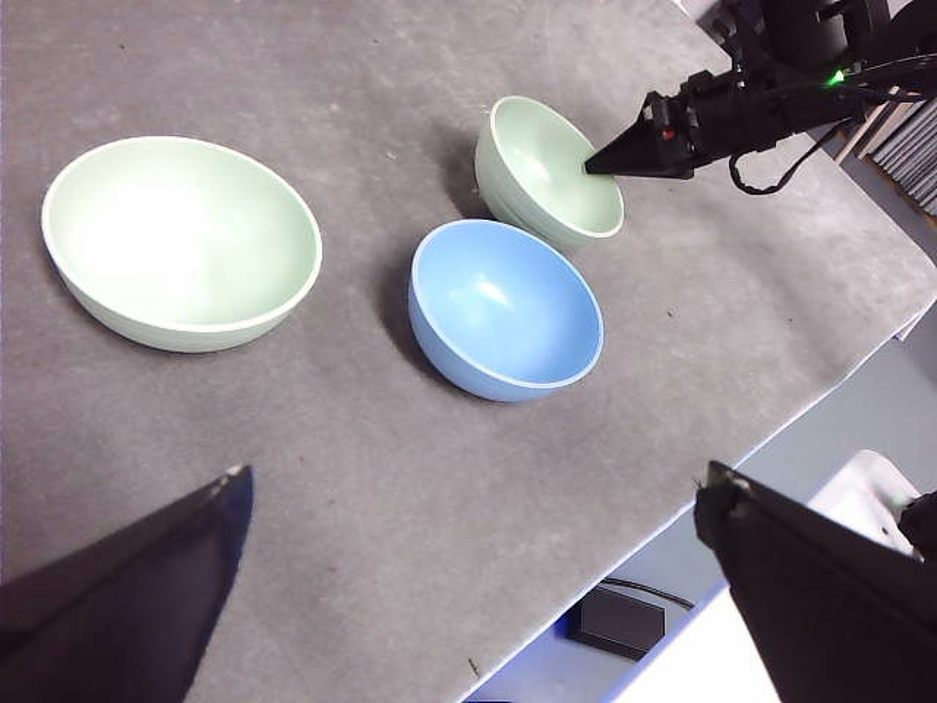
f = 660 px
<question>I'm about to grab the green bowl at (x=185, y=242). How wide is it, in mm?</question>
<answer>138 mm</answer>
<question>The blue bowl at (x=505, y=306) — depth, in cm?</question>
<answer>49.0 cm</answer>
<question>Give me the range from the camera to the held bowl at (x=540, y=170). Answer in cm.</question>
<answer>60.0 cm</answer>
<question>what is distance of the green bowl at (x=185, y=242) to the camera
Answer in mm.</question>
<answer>408 mm</answer>
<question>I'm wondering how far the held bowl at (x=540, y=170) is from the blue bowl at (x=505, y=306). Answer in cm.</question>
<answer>17.4 cm</answer>
